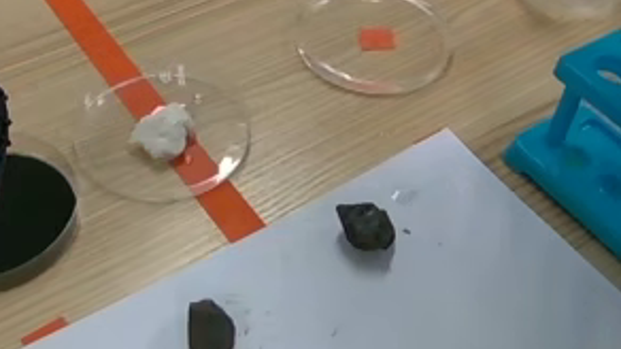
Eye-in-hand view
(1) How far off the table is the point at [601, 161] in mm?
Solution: 20 mm
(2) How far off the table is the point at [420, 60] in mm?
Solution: 0 mm
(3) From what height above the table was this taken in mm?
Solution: 326 mm
